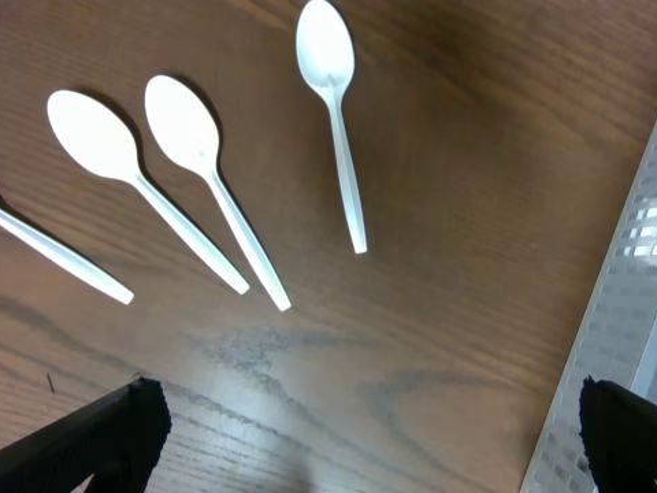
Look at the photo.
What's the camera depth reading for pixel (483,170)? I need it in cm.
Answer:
about 30.5 cm
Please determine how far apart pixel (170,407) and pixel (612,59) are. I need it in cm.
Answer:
about 39.5 cm
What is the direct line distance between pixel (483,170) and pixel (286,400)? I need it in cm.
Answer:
about 20.8 cm
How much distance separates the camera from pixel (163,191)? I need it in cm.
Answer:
about 30.3 cm
